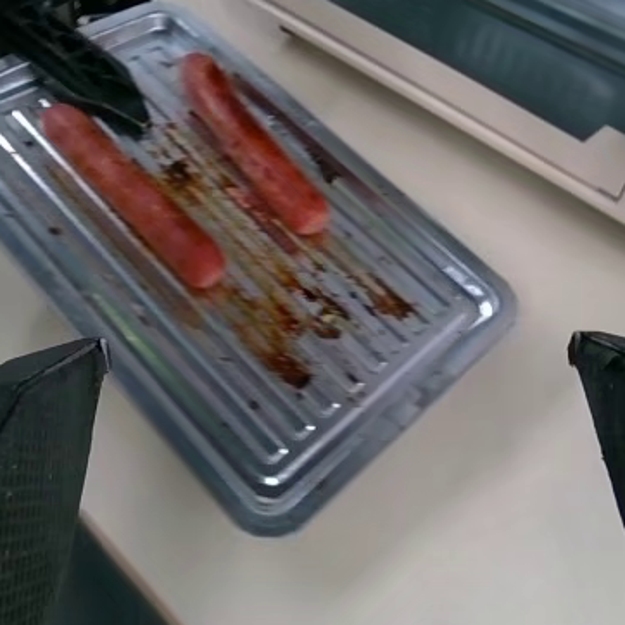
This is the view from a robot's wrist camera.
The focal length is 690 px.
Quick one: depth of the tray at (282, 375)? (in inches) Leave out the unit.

9.8

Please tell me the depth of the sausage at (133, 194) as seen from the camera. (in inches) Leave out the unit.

10.7

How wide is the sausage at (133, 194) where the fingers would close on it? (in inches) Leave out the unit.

0.8

